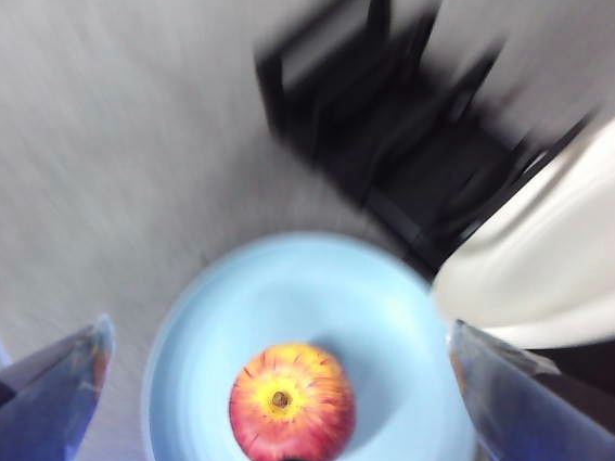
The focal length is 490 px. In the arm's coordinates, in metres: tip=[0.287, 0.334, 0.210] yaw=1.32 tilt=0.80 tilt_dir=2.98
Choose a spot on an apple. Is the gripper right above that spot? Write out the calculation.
Apple: pixel (290, 404)
Going straight down, the gripper lands at: (302, 391)
Error right in the image: about -0.007 m
Error up in the image: about -0.006 m
Image right, in the arm's axes = (cos(yaw), sin(yaw)) = (cos(1.32), sin(1.32)) = (0.248, 0.969)
Image up, in the arm's axes = (-sin(yaw), cos(yaw)) = (-0.969, 0.248)
Move = error right * image right + error up * image up = -0.007 * (0.248, 0.969) + (-0.006) * (-0.969, 0.248) = (0.004, -0.008) m
New position = tip + move = (0.287, 0.334) + (0.004, -0.008) = (0.291, 0.326) m
Distance to move = sqrt(0.004^2 + (-0.008)^2) = 0.009 m
Lined up (within 0.02 m)? 0.009 < 0.02, so yes
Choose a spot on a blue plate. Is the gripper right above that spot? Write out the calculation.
Blue plate: pixel (209, 337)
Going straight down, the gripper lands at: (302, 391)
Error right in the image: about -0.064 m
Error up in the image: about 0.041 m
Image right, in the arm's axes = (cos(yaw), sin(yaw)) = (cos(1.32), sin(1.32)) = (0.248, 0.969)
Image up, in the arm's axes = (-sin(yaw), cos(yaw)) = (-0.969, 0.248)
Move = error right * image right + error up * image up = -0.064 * (0.248, 0.969) + 0.041 * (-0.969, 0.248) = (-0.056, -0.052) m
New position = tip + move = (0.287, 0.334) + (-0.056, -0.052) = (0.231, 0.282) m
Distance to move = sqrt((-0.056)^2 + (-0.052)^2) = 0.076 m
Lined up (within 0.02 m)? 0.076 >= 0.02, so no
